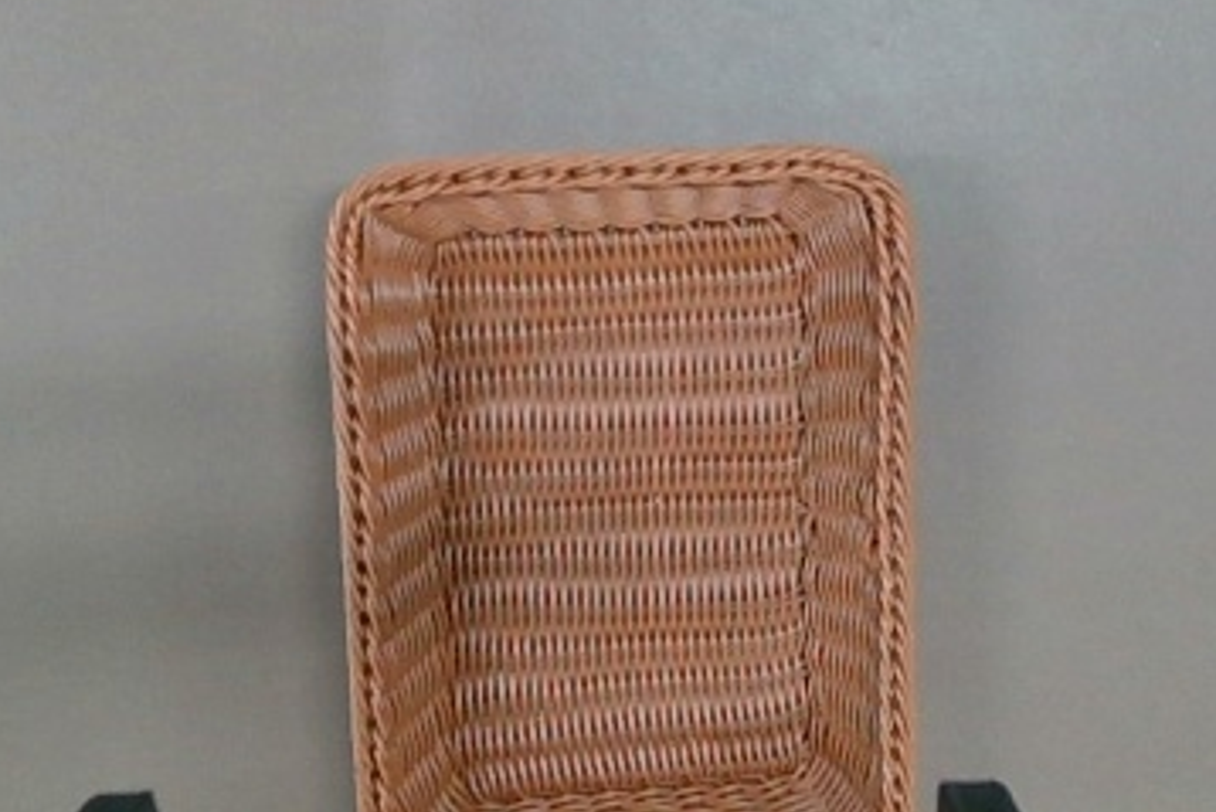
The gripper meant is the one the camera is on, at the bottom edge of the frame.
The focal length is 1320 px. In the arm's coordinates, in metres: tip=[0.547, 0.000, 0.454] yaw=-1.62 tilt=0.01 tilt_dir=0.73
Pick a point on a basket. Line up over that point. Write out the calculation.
Basket: at (619, 375)
Where the gripper would land: (611, 354)
Offset right in the image ≈ 0.003 m
Offset up in the image ≈ -0.010 m
Image right, in the arm's axes = (cos(yaw), sin(yaw)) = (cos(-1.62), sin(-1.62)) = (-0.049, -0.999)
Image up, in the arm's axes = (-sin(yaw), cos(yaw)) = (0.999, -0.049)
Move = offset right * image right + offset up * image up = 0.003 * (-0.049, -0.999) + (-0.010) * (0.999, -0.049) = (-0.010, -0.003) m
Target = tip + move = (0.547, 0.000) + (-0.010, -0.003) = (0.537, -0.003) m
Length of the move = sqrt((-0.010)^2 + (-0.003)^2) = 0.010 m
Already lined up (within 0.02 m)? 0.010 < 0.02, so yes
